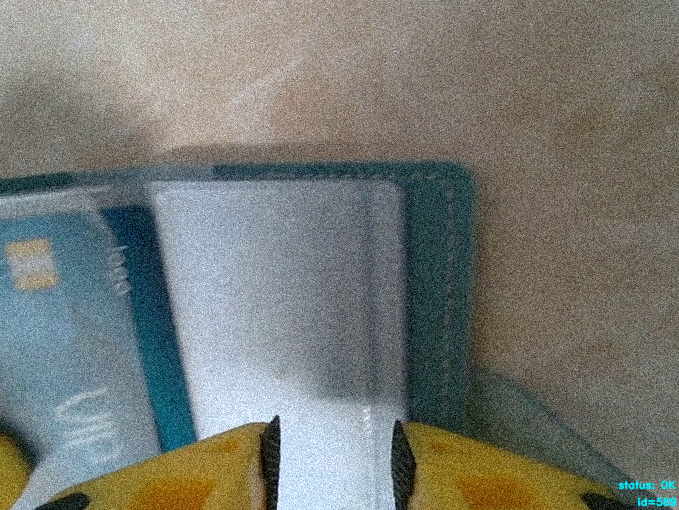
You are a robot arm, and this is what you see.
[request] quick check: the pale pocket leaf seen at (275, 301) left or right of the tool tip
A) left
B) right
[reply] A) left
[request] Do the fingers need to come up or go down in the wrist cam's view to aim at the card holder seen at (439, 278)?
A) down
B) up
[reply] B) up
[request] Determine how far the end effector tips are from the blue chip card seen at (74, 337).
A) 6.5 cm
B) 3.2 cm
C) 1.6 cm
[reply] A) 6.5 cm
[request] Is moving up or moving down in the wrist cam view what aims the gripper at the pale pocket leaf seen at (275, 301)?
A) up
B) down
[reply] A) up
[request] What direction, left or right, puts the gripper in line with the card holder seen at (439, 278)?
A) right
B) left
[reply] A) right
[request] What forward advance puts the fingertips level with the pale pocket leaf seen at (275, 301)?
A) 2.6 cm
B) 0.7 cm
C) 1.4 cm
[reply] A) 2.6 cm
